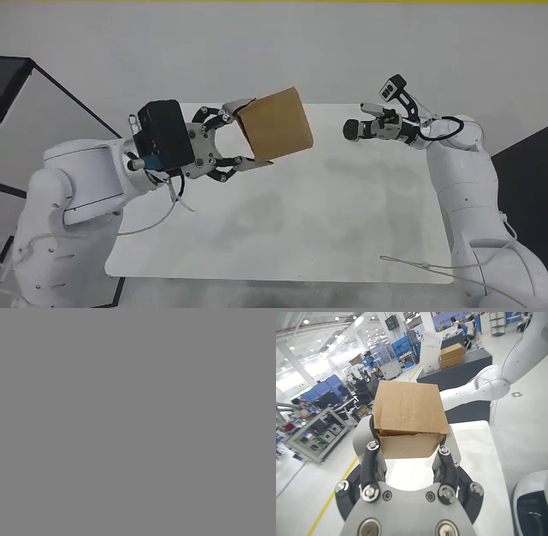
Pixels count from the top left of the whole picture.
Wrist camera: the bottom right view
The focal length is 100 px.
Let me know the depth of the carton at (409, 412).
11.1 cm

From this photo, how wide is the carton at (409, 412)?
7.8 cm

